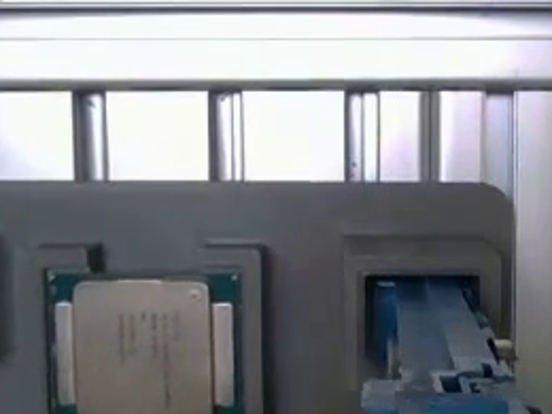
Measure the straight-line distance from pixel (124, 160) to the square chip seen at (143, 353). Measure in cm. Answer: 5.6 centimetres.
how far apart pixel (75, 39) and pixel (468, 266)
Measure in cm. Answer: 12.9 centimetres.
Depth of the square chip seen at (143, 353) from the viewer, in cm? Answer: 23.4 centimetres.
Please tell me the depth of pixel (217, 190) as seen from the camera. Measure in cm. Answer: 24.2 centimetres.
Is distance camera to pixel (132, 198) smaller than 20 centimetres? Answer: Nope.
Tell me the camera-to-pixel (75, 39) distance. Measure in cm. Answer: 24.9 centimetres.
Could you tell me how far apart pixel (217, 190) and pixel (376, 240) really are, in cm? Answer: 4.7 centimetres.
